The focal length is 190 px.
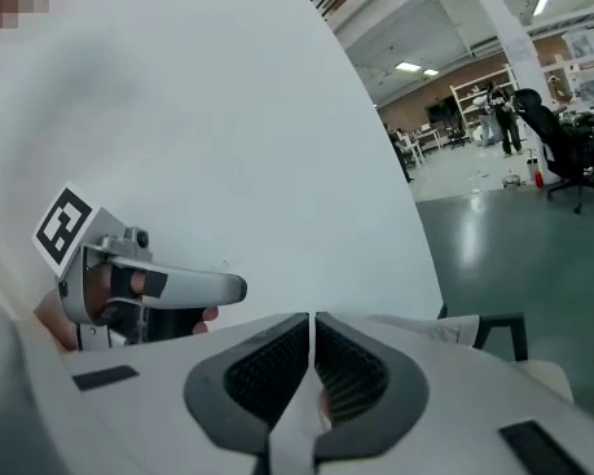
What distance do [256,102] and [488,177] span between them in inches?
141.56

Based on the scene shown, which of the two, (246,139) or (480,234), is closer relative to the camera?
(246,139)

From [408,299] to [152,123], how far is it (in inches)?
39.21

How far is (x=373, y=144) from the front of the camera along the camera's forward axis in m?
0.640

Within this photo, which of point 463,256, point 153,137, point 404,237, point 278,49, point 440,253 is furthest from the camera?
point 440,253

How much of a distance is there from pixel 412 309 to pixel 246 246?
2.484 feet

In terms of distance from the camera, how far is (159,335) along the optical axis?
0.164m

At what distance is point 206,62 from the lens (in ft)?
1.150

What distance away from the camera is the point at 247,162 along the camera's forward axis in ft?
1.348

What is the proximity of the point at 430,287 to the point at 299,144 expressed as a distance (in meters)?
0.913

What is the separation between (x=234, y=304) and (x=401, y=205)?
69.7 centimetres

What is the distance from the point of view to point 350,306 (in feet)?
1.823

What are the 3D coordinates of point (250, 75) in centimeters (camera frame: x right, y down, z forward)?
(-13.1, -41.4, 40.7)

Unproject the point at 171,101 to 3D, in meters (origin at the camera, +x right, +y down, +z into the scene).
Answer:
(-0.274, -0.278, 0.324)

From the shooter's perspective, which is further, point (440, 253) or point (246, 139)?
point (440, 253)

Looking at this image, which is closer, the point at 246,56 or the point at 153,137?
the point at 153,137

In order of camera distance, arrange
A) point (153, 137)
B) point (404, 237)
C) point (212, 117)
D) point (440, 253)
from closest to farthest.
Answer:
point (153, 137) → point (212, 117) → point (404, 237) → point (440, 253)

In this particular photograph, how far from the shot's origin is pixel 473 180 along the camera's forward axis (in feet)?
7.787

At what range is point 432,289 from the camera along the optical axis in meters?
0.870

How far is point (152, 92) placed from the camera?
301mm

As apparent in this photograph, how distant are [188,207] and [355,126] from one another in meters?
0.580

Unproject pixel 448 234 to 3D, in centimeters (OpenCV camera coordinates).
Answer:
(147.3, 0.3, 159.7)

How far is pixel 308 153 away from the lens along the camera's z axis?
1.617ft
